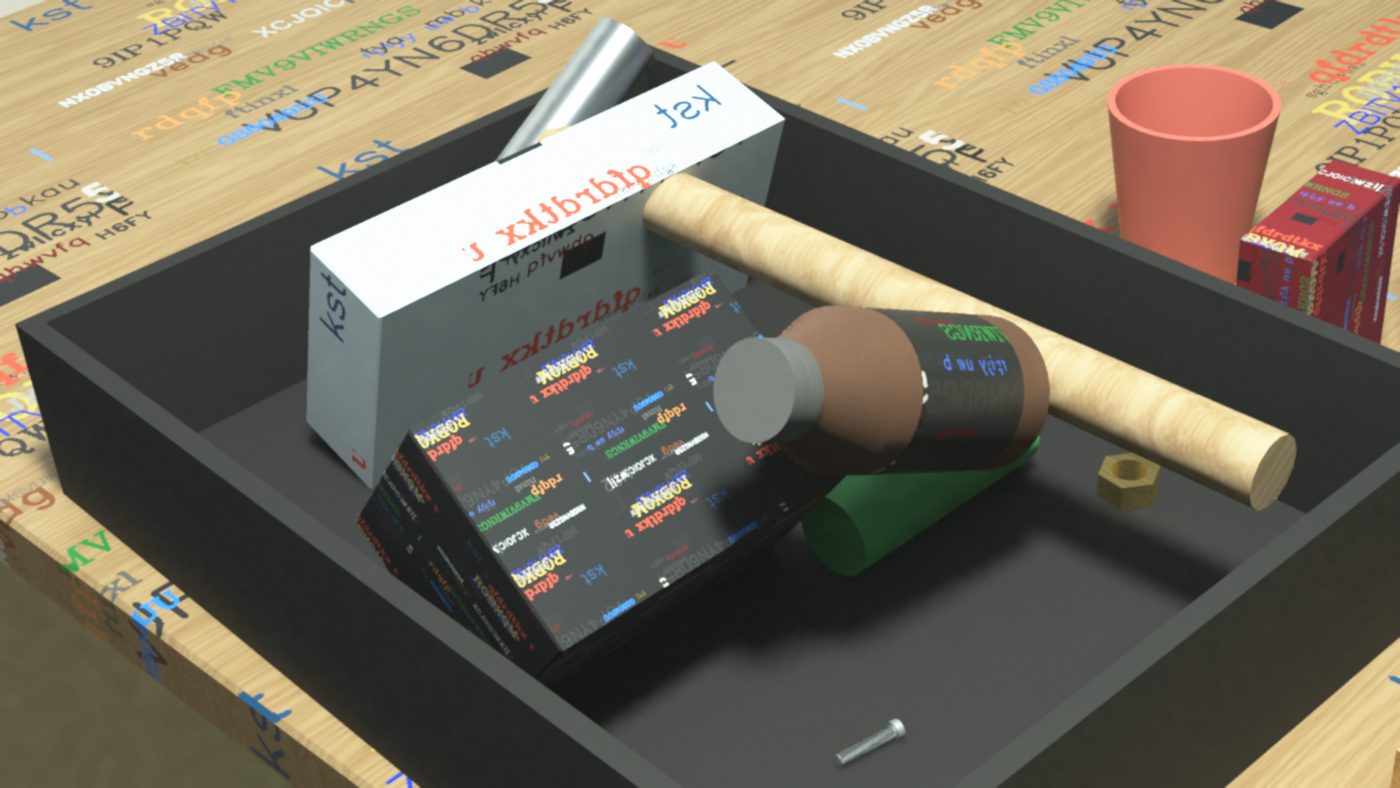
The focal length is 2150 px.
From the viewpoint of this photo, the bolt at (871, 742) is 65 centimetres away.
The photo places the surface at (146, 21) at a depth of 116 centimetres.
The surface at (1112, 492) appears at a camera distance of 75 centimetres.
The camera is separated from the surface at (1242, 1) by 110 centimetres.
